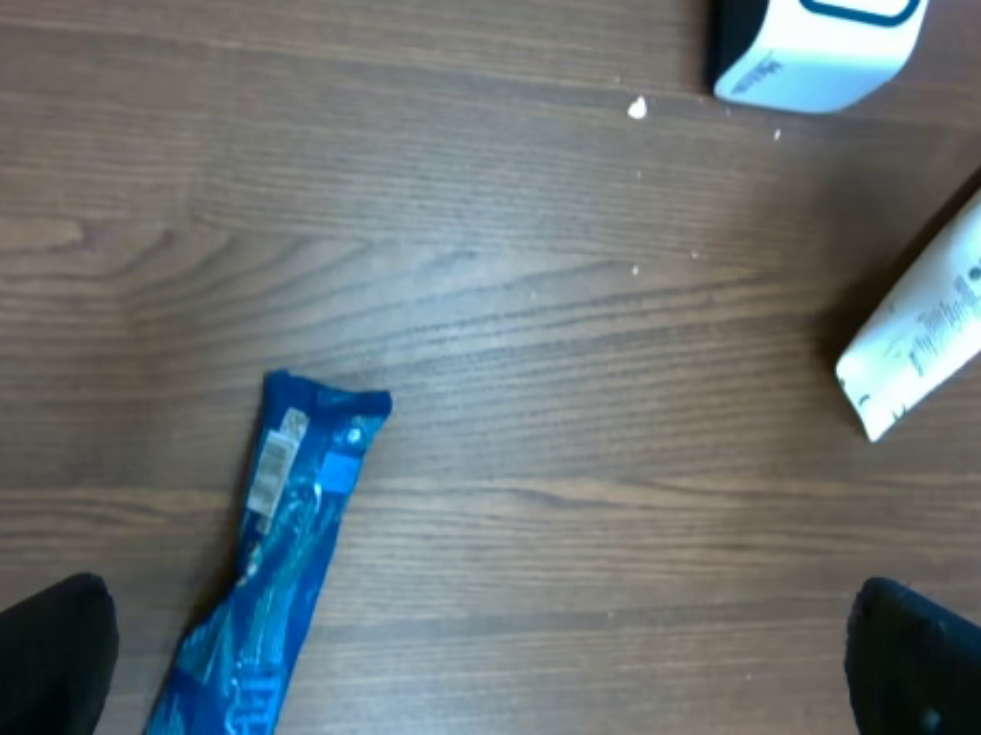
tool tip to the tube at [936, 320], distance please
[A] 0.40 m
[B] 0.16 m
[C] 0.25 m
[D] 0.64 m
[A]
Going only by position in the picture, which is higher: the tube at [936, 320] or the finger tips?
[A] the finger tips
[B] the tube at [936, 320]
[B]
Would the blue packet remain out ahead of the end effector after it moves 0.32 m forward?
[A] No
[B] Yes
[A]
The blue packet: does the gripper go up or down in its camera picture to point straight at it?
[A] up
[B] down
[B]
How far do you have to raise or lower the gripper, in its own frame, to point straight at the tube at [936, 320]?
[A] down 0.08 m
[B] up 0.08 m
[A]
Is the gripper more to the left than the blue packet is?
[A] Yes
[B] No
[B]
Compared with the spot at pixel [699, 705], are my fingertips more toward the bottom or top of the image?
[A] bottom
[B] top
[B]
